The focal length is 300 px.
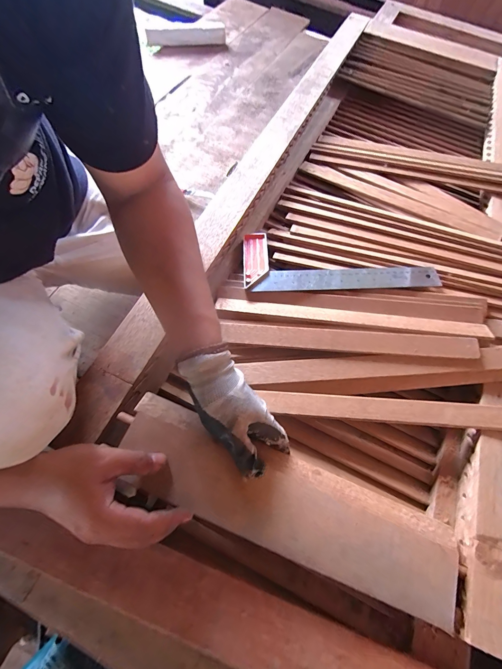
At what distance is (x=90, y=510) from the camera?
0.872 feet

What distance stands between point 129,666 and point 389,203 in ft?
2.418

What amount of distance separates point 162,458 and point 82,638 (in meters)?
0.184

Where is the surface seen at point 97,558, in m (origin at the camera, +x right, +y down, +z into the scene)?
(-0.161, 0.234, 0.315)

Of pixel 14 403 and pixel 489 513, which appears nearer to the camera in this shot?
pixel 14 403

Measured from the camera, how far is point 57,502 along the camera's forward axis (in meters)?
0.265

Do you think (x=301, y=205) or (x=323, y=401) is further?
(x=301, y=205)

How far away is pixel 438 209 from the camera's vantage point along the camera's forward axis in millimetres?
549

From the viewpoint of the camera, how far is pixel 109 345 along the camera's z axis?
15.36 inches

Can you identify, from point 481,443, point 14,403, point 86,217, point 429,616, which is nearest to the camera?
point 14,403

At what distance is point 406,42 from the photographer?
0.819 meters

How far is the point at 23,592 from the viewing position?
304mm

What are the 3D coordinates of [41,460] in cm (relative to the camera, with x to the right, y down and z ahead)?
(-19.1, 11.6, 27.5)

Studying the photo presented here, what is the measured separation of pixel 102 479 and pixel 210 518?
0.115 meters

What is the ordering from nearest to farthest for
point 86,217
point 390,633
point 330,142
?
point 390,633 < point 86,217 < point 330,142

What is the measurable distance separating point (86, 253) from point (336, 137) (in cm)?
60.5

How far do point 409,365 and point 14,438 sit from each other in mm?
428

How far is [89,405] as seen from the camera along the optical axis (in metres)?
0.356

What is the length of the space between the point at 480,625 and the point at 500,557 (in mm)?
68

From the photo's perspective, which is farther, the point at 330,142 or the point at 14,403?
the point at 330,142

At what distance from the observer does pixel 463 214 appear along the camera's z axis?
0.539 m

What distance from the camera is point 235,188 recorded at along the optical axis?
53.3cm

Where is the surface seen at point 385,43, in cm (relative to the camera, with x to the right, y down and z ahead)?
(36.8, -79.3, 81.9)
